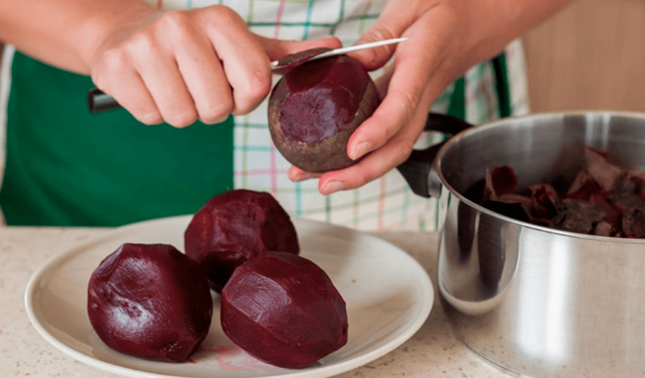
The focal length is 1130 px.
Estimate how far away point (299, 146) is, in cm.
70.4
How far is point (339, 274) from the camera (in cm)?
75.5
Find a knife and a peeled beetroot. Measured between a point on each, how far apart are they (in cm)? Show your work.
Knife: at (278, 66), depth ≈ 70.9 cm
Peeled beetroot: at (283, 310), depth ≈ 62.7 cm
Offset across the image ≈ 14.5 cm
Depth offset = 70.9 - 62.7 = 8.2 cm
Total distance = sqrt(offset across the image^2 + depth offset^2) = sqrt(14.5^2 + 8.2^2) = 16.7 cm
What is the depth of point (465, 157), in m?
0.751
